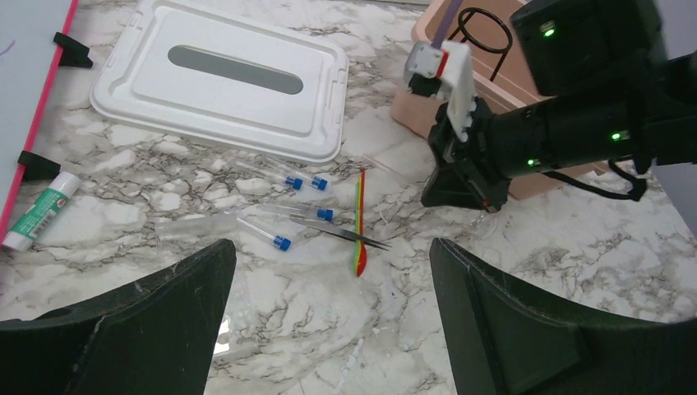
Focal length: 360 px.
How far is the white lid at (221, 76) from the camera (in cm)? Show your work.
Actual size: about 29.0 cm
Edge pixels: (111, 52), (344, 104)
Size in pixels = sqrt((344 - 111)^2 + (104 - 52)^2) = 239 px
Depth = focal length * actual size / size in pixels = 360 * 29.0 / 239 = 43.7 cm
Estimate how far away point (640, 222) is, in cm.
58.9
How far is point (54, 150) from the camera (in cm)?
36.8
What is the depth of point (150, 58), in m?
0.433
